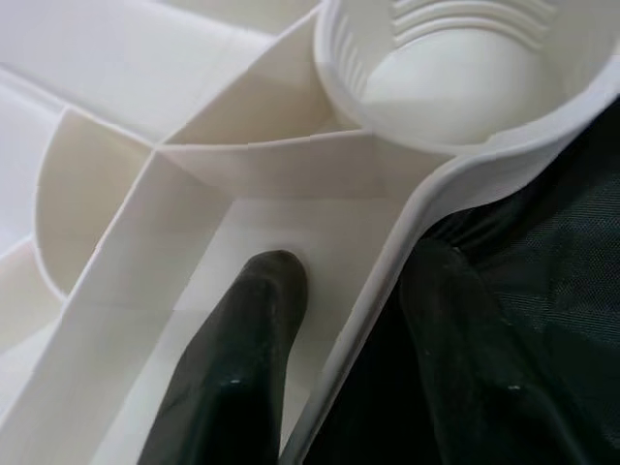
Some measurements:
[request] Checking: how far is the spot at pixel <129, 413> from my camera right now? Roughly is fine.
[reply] 11 cm.
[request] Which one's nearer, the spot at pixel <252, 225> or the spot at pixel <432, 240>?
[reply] The spot at pixel <432, 240>.
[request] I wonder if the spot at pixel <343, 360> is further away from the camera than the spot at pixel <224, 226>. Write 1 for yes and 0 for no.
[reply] 0
